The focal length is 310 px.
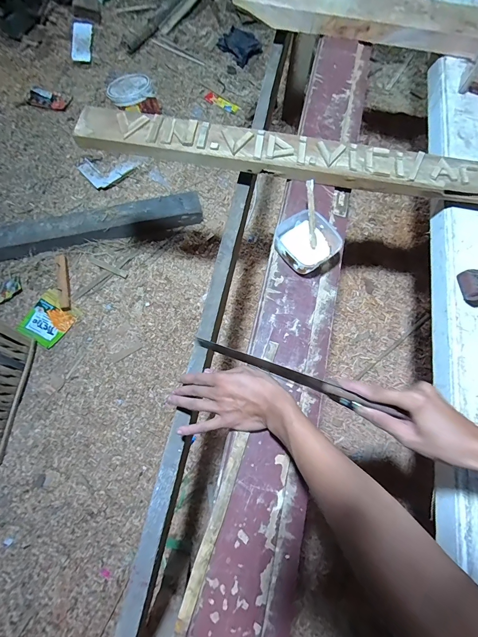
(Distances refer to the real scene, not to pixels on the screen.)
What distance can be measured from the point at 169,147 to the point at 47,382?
884 mm

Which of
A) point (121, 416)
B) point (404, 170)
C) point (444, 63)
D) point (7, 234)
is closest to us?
point (404, 170)

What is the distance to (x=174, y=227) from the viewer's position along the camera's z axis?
1217 mm

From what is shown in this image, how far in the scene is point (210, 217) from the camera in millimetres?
1264

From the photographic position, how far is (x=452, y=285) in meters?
0.547

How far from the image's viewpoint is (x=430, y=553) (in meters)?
0.243

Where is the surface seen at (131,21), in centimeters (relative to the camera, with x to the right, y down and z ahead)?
(-57.7, -159.6, 166.6)

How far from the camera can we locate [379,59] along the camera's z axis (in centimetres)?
155.1

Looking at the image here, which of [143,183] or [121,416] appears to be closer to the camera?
[121,416]

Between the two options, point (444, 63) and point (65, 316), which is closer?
point (444, 63)

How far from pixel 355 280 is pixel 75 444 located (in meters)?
1.032

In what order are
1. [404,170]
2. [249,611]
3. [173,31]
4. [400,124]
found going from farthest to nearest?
[173,31] > [400,124] > [404,170] > [249,611]

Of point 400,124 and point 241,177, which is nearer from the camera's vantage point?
point 241,177

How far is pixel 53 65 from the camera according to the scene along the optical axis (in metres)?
1.551

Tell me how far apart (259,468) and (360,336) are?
0.629 metres

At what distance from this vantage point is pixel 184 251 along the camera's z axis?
1182mm

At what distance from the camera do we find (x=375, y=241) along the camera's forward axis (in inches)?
40.04

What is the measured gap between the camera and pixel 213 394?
44.0 cm

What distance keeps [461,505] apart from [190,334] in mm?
831

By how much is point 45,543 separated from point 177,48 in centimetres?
219.5

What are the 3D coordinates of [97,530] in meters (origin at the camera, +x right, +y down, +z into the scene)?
(-0.408, 0.614, 0.896)

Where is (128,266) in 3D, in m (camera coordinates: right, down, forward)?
(-0.417, -0.195, 1.171)

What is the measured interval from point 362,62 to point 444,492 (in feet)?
2.954
